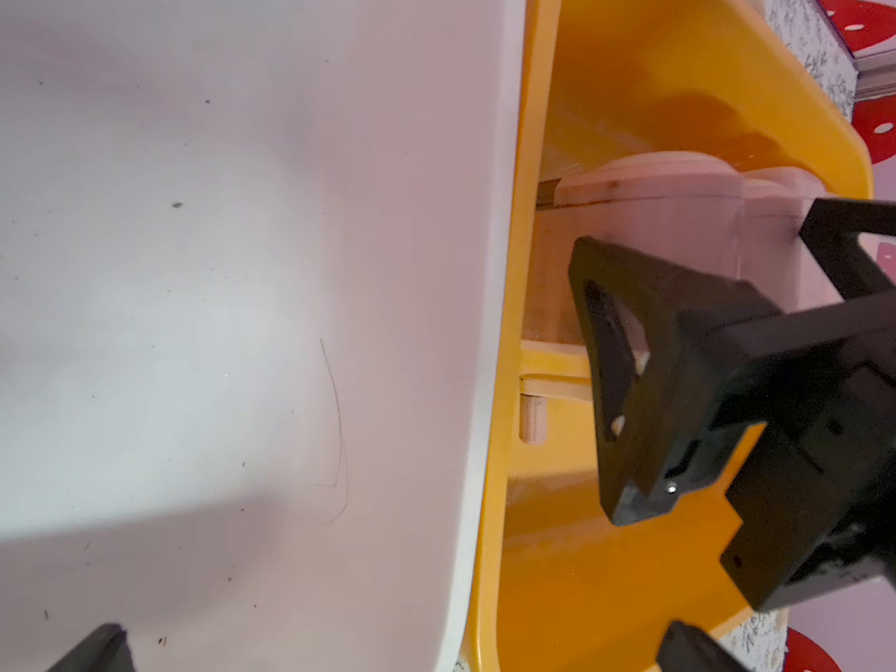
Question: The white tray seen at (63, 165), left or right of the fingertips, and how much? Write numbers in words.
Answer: Left by eighty-six millimetres.

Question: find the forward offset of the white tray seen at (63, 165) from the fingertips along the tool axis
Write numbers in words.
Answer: Seventy-nine millimetres.

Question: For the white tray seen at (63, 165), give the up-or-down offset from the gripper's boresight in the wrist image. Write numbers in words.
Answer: Up by sixty-one millimetres.

